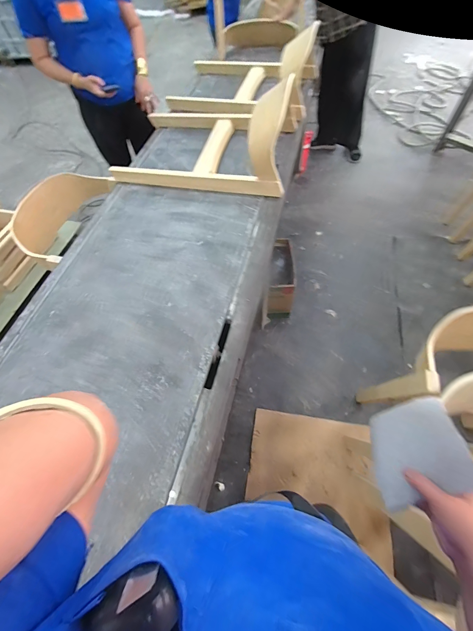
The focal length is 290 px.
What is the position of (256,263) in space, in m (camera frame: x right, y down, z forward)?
(0.068, -0.178, 1.017)

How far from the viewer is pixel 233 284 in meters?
0.954

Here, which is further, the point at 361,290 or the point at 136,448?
the point at 361,290

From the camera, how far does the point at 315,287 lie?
1759 millimetres

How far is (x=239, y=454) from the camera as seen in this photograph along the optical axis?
4.433 ft

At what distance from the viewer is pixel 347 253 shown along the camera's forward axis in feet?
6.269

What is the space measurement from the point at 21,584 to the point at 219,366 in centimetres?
63.8

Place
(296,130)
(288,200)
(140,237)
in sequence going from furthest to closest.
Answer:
(288,200) → (296,130) → (140,237)

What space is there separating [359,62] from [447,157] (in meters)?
0.928

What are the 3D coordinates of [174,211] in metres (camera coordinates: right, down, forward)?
(-0.238, -0.400, 1.133)

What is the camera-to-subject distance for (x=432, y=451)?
37.9 cm

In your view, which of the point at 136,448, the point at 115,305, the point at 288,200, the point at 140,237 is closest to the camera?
the point at 136,448

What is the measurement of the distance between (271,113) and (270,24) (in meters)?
1.320

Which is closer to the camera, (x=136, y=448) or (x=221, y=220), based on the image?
(x=136, y=448)

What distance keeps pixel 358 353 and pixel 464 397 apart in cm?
84.4

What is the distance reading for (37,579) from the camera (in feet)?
0.630

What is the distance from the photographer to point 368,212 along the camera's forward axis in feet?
6.735

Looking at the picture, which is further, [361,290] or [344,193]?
[344,193]

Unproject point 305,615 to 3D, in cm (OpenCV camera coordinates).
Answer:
(4.9, 21.4, 20.9)

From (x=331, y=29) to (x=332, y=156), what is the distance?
79.4cm

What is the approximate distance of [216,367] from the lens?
0.818 meters

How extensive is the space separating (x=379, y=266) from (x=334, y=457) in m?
1.184

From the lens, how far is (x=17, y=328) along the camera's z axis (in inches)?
36.46
